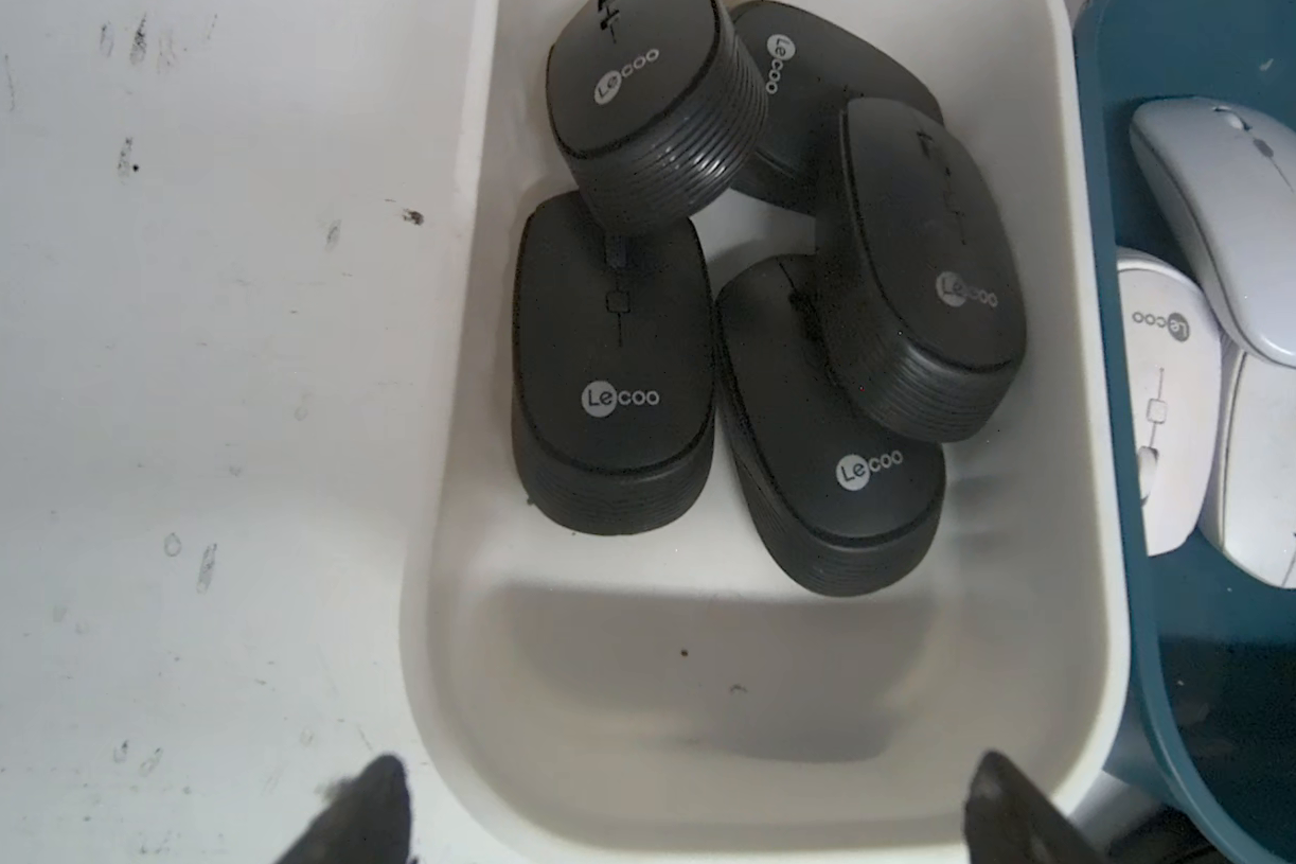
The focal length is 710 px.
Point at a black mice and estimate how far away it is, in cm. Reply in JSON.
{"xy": [918, 298], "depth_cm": 18.1}
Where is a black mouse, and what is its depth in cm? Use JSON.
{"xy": [615, 373], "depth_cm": 19.4}
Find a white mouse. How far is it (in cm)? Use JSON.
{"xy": [1272, 227], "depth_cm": 22.5}
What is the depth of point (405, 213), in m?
0.227
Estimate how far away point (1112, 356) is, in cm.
18.2
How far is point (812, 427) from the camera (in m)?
0.202
